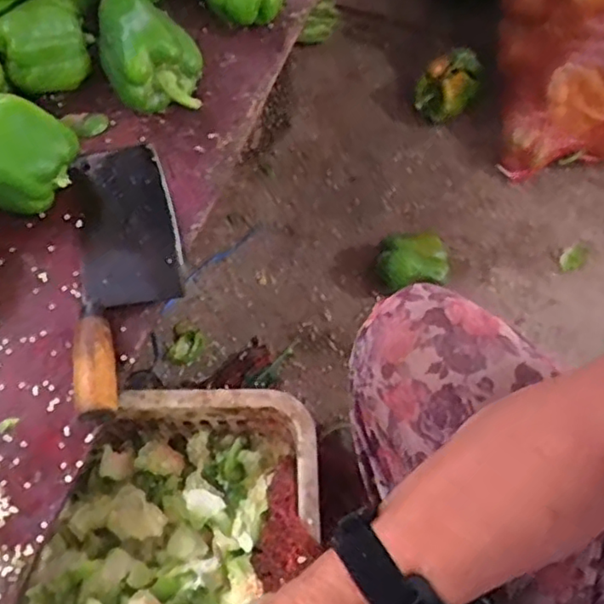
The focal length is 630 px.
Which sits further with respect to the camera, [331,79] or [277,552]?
[331,79]

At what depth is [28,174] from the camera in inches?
21.46

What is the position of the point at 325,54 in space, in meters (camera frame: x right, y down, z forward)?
(0.043, -0.452, 1.154)

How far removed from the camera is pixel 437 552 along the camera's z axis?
1.010 feet

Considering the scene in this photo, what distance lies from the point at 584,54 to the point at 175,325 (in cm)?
66.7

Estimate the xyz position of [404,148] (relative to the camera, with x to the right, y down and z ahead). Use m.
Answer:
(0.171, -0.256, 1.055)

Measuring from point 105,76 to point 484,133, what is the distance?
61.6 centimetres

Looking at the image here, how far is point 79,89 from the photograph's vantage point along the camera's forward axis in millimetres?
653

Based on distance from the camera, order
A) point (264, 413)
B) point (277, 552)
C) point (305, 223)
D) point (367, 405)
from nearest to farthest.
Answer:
point (367, 405) < point (277, 552) < point (264, 413) < point (305, 223)

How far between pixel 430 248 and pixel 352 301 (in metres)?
0.135

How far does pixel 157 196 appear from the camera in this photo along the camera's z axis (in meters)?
0.604

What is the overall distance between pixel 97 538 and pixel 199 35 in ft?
1.777

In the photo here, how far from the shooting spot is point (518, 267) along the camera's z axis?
0.937 m

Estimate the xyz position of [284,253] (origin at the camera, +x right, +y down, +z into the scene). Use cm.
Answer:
(-2.7, -7.3, 96.8)

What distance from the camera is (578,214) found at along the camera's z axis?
38.67 inches

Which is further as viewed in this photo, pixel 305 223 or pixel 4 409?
pixel 305 223

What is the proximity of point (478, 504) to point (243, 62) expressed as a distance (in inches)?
21.81

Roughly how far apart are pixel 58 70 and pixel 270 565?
505mm

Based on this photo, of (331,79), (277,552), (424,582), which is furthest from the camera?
(331,79)

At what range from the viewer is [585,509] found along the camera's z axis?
310mm

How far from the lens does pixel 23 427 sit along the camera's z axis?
1.680 feet

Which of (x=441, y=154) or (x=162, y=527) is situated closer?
(x=162, y=527)

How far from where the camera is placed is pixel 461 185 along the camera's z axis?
1.021 metres
